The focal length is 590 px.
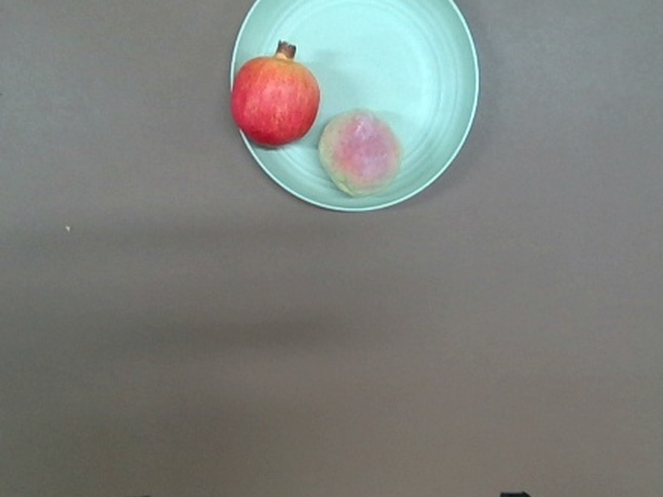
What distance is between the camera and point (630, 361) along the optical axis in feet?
1.91

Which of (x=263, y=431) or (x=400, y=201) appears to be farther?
(x=263, y=431)

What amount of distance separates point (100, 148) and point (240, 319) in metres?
0.22

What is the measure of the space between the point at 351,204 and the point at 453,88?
0.471 ft

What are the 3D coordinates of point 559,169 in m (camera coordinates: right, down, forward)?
(0.219, -0.075, 0.555)

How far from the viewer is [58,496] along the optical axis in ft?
2.22

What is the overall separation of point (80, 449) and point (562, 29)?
26.21 inches

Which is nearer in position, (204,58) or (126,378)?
(204,58)

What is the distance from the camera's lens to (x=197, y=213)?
59.7 centimetres

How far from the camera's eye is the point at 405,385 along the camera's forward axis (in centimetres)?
61.2

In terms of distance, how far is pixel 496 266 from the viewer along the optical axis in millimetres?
579

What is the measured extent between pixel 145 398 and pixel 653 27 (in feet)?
2.05

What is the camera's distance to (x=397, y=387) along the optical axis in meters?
0.61

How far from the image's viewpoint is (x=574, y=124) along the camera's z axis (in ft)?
1.79

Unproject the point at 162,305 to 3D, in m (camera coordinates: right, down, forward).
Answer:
(-0.176, 0.061, 0.619)

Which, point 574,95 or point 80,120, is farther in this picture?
point 80,120

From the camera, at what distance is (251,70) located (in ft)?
1.72

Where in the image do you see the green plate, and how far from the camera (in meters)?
(387, 32), 0.548 meters
